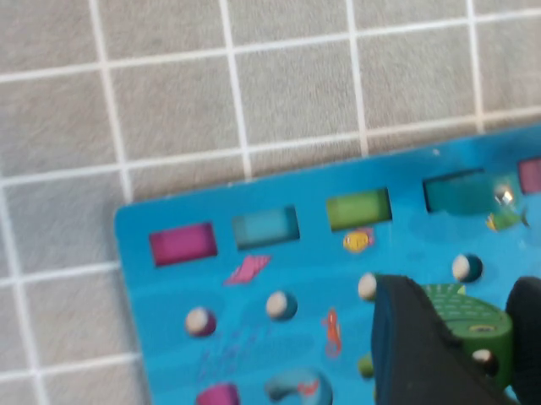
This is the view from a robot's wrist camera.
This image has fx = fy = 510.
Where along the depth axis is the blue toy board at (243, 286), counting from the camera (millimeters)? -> 203mm
